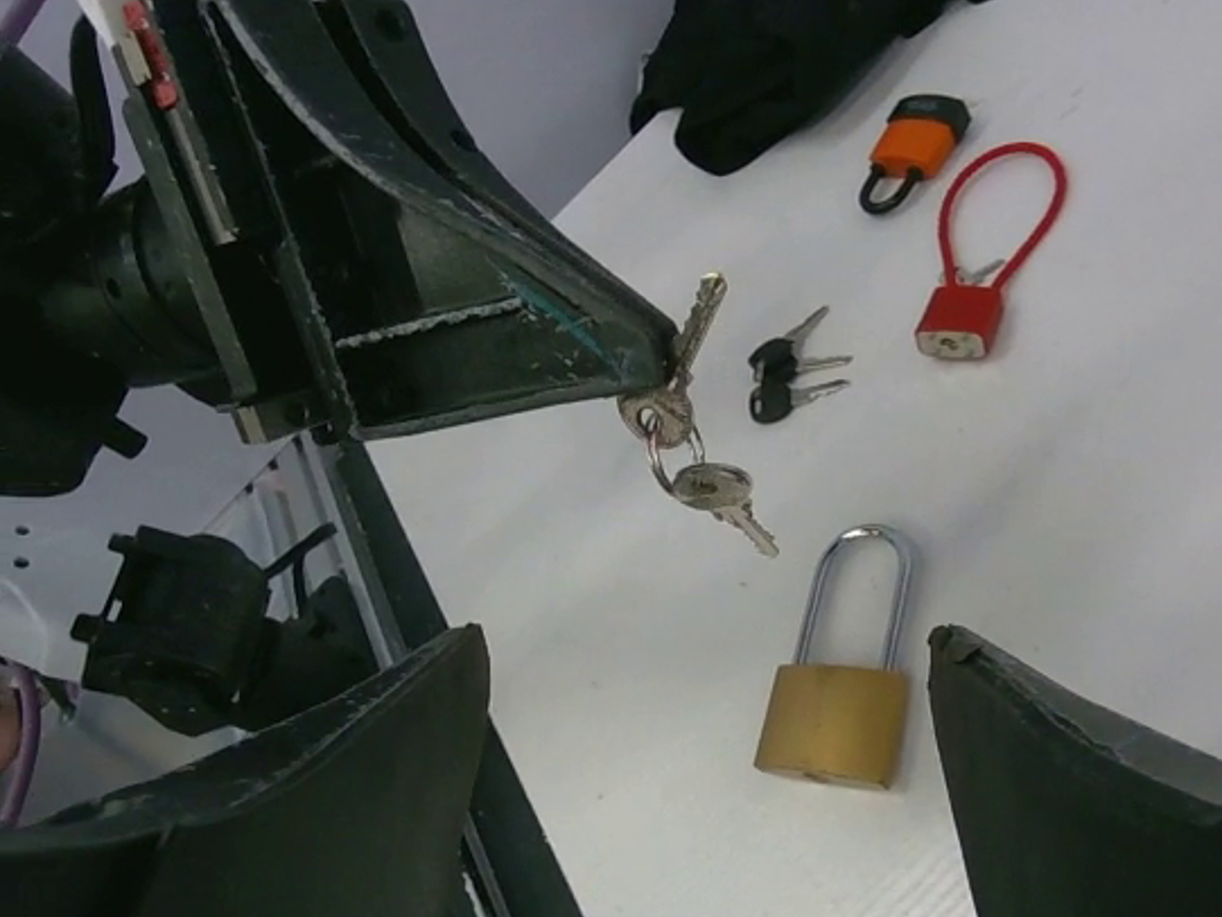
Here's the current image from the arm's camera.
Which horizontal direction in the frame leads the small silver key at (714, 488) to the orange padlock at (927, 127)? right
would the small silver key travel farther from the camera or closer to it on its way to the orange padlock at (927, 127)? farther
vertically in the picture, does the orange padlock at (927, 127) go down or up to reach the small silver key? down
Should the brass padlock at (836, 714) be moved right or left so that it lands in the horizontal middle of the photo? left
